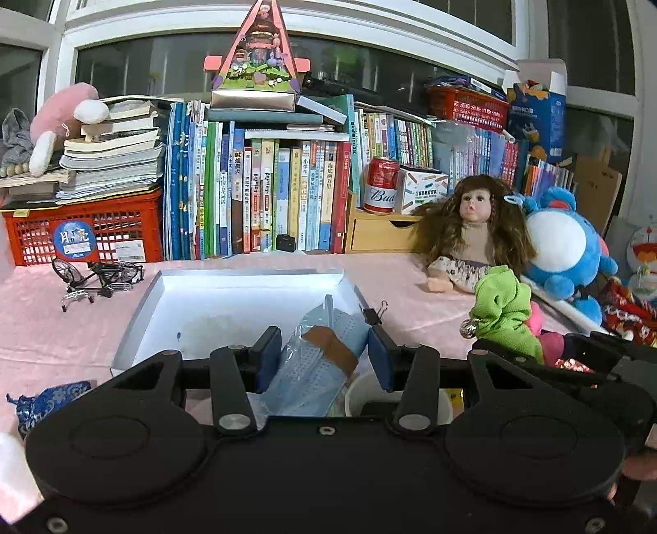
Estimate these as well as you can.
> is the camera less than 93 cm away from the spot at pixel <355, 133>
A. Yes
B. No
A
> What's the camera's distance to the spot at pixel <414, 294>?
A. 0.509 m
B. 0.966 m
A
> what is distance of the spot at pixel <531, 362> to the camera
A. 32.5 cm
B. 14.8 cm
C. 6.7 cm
B
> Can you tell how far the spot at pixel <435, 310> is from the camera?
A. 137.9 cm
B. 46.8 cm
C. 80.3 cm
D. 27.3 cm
B
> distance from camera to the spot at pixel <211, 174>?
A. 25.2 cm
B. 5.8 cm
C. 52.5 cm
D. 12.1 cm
C
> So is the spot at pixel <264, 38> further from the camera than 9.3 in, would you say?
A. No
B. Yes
B
